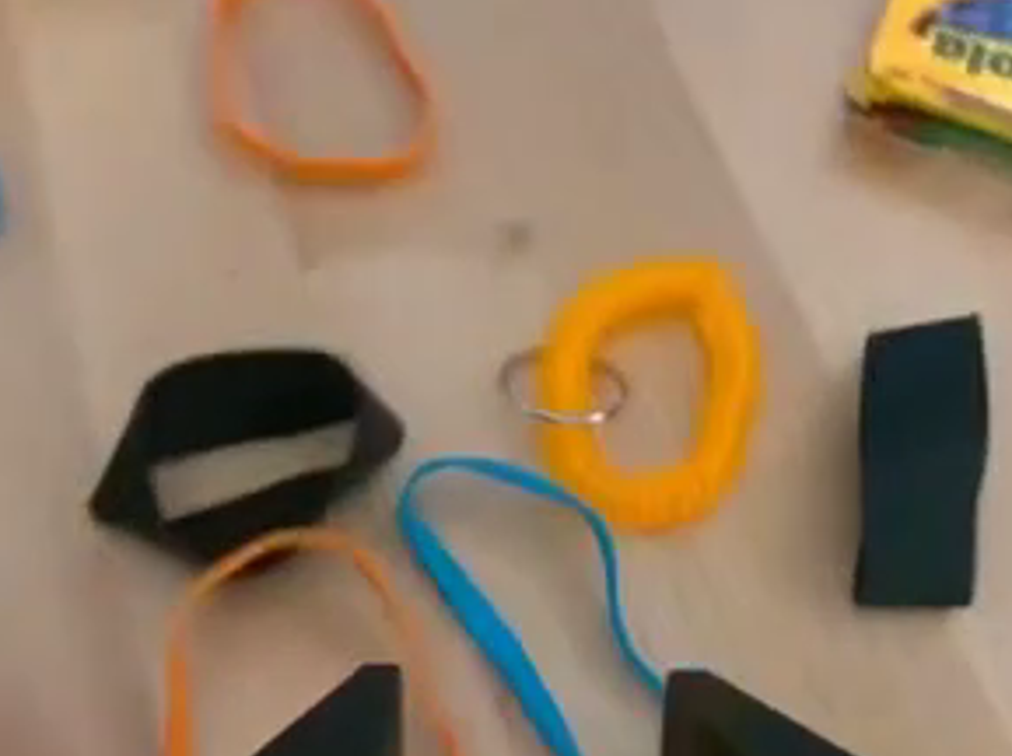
If the dark block at pixel <919, 460> tows the black clip behind it, which way is the pair heading in the image, left or right?
=> right
From the camera's view, which of left or right makes the statement 'the dark block at pixel <919, 460> lies to the ___ of the black clip' true?
=> right
